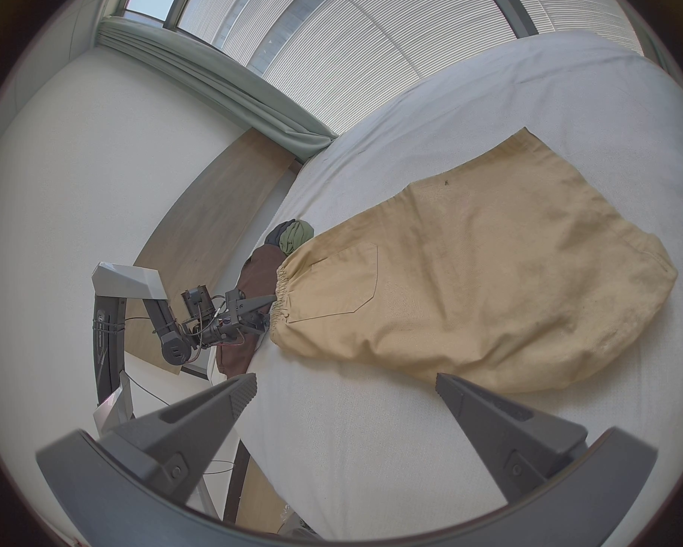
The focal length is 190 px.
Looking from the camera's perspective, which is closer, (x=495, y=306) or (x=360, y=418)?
(x=495, y=306)

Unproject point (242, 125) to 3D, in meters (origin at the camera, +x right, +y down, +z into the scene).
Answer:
(-0.684, -1.017, 1.058)

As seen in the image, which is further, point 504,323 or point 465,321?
point 465,321

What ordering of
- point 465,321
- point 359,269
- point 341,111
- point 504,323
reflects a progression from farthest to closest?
point 341,111 > point 359,269 > point 465,321 > point 504,323

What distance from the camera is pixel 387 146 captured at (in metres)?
0.456

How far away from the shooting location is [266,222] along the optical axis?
107.9 centimetres

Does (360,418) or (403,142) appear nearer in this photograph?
(360,418)

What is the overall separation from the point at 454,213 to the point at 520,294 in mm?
113

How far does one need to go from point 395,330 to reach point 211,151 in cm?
137.6

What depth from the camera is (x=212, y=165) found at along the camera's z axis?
903mm

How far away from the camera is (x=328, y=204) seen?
1.713ft

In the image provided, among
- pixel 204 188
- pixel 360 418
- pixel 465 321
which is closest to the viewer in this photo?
pixel 465 321

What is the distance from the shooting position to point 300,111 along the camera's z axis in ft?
3.192

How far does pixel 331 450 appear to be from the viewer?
16.7 centimetres

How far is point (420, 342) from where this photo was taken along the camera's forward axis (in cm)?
14.9

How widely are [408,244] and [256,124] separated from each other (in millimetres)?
1346

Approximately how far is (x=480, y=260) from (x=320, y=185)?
0.623 m

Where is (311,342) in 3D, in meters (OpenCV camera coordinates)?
(-0.038, 0.085, 0.230)

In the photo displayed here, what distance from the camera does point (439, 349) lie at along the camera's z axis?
5.30 inches

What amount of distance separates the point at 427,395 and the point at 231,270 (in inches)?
39.60

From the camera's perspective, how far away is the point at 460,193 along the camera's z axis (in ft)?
0.656

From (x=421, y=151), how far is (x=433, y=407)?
411 mm

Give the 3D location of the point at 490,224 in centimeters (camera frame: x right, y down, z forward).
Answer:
(15.0, -5.0, 16.3)
